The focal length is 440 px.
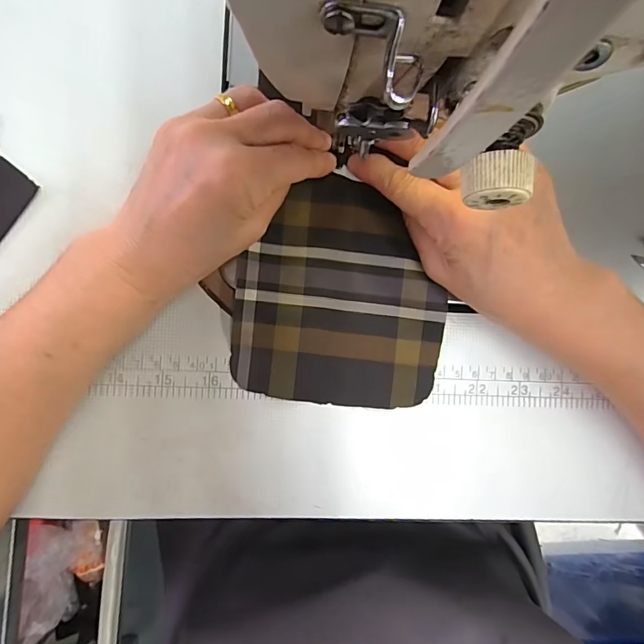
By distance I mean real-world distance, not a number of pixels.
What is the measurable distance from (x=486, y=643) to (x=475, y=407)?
112mm

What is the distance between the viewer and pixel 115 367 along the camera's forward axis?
9.36 inches

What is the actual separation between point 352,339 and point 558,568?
0.474 metres

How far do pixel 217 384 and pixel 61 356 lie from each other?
77 mm

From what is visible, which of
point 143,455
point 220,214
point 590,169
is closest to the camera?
point 220,214

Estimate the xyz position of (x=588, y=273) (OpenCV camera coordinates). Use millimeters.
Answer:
(130, -24, 213)

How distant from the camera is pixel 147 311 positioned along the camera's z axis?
213 millimetres

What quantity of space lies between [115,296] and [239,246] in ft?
0.203

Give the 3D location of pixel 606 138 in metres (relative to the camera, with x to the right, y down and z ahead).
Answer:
(0.172, -0.111, 0.263)

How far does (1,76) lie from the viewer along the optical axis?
235mm

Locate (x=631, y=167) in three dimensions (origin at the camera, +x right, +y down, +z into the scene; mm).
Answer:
(184, -92, 258)

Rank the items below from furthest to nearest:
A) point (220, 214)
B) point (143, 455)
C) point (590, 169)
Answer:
point (590, 169)
point (143, 455)
point (220, 214)

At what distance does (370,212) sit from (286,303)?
7.0cm

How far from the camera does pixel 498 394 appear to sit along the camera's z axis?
253 mm

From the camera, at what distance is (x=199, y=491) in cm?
23.7

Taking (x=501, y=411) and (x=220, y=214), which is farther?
(x=501, y=411)

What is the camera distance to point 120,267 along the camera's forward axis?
199 mm

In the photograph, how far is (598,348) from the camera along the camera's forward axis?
0.214 metres

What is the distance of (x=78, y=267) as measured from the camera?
0.199 metres

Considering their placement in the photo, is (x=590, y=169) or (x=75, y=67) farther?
(x=590, y=169)

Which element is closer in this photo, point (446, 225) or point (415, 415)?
point (446, 225)

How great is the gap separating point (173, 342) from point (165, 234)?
0.231 ft

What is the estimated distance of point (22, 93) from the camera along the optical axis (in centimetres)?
23.6
